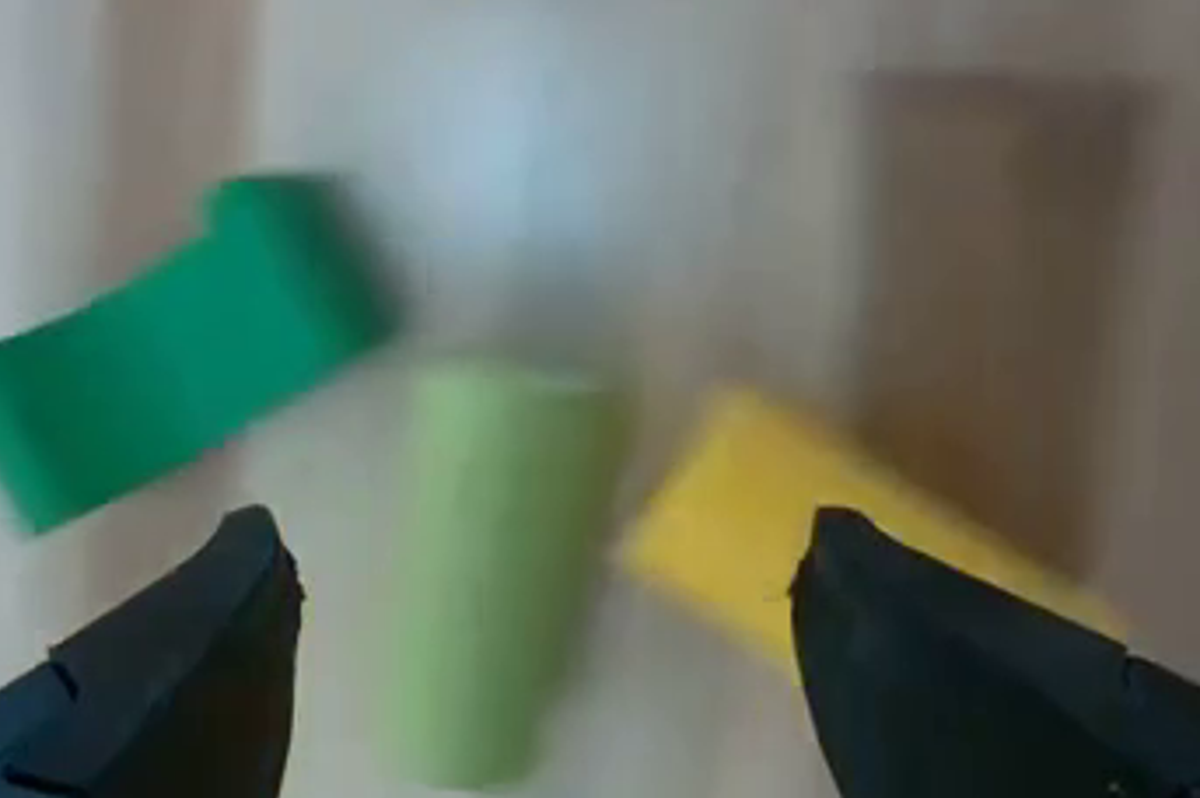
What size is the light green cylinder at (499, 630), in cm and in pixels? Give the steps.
Physical size ≈ 6.1 cm
Edges: (485, 789), (523, 367)
Size in pixels = √((523 - 485)² + (789 - 367)²) = 424 px
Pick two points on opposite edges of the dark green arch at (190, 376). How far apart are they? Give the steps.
Physical size ≈ 2.8 cm
Edges: (132, 278), (229, 440)
Size in pixels = √((229 - 132)² + (440 - 278)²) = 189 px
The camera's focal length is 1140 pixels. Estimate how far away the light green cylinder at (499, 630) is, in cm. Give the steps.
Distance from the camera = focal length × physical size / size in pixels = 1140 × 6.1 / 424 = 16.4 cm
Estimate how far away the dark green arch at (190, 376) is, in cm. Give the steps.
Distance from the camera = focal length × physical size / size in pixels = 1140 × 2.8 / 189 = 16.9 cm
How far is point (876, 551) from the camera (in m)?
0.094
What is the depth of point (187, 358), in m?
0.168
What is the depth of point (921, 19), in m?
0.155
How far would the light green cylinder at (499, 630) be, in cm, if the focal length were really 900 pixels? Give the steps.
Distance from the camera = focal length × physical size / size in pixels = 900 × 6.1 / 424 = 12.9 cm
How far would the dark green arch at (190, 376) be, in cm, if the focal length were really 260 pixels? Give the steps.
Distance from the camera = focal length × physical size / size in pixels = 260 × 2.8 / 189 = 3.9 cm
